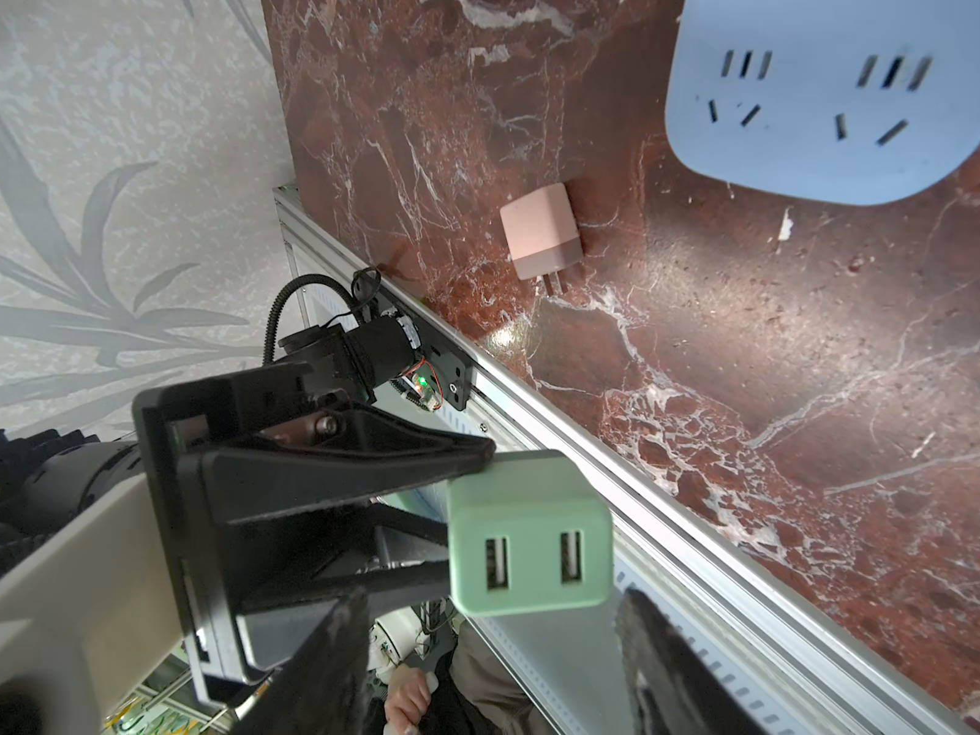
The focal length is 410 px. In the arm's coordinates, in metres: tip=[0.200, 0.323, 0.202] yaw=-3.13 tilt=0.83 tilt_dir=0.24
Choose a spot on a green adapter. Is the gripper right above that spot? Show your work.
Green adapter: at (530, 524)
Where the gripper would land: (507, 582)
Offset right in the picture ≈ -0.002 m
Offset up in the picture ≈ 0.011 m
Picture right, in the arm's axes = (cos(yaw), sin(yaw)) = (cos(-3.13), sin(-3.13)) = (-1.000, -0.012)
Picture up, in the arm's axes = (-sin(yaw), cos(yaw)) = (0.012, -1.000)
Move = offset right × picture right + offset up × picture up = -0.002 × (-1.000, -0.012) + 0.011 × (0.012, -1.000) = (0.002, -0.011) m
Target = tip + move = (0.200, 0.323) + (0.002, -0.011) = (0.202, 0.312) m
Distance to move = √(0.002² + (-0.011)²) = 0.011 m
Lined up (within 0.02 m)? 0.011 < 0.02, so yes
